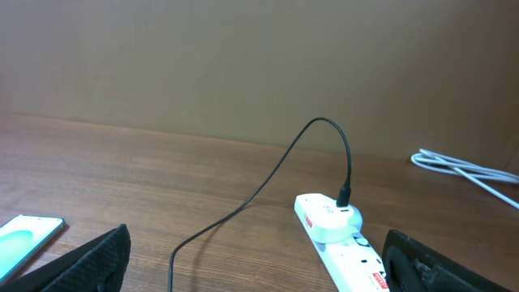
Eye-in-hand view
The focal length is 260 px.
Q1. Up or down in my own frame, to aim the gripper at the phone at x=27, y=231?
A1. down

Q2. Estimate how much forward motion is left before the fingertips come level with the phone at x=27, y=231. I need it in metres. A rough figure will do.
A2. 0.18

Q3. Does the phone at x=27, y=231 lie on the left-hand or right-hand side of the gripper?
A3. left

